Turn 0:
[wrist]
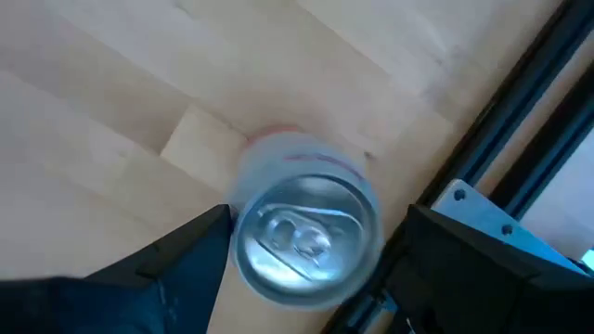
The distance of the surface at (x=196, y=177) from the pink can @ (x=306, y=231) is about 0.135 m.
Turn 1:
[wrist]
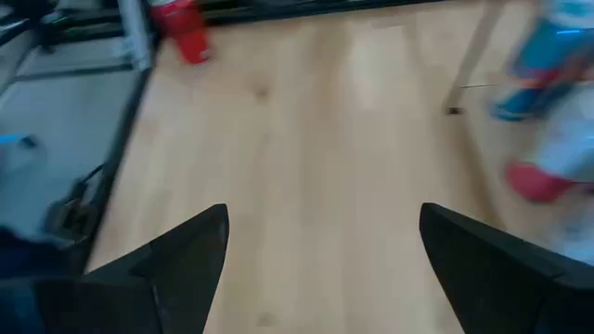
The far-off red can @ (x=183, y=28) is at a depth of 0.490 m.
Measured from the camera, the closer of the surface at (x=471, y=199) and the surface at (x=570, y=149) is the surface at (x=570, y=149).
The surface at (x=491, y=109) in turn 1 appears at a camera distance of 0.372 m.
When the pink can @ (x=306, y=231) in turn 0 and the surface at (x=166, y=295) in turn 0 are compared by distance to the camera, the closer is the surface at (x=166, y=295) in turn 0.
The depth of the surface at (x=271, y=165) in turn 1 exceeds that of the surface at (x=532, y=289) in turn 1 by 0.372 m.
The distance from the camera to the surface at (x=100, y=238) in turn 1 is 0.410 m.
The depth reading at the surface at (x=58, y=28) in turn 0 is 0.192 m.
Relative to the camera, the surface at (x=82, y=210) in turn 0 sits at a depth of 0.217 m.
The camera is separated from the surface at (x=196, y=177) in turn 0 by 0.222 m.
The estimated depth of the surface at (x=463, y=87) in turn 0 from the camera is 0.230 m.
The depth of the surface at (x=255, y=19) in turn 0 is 0.204 m.
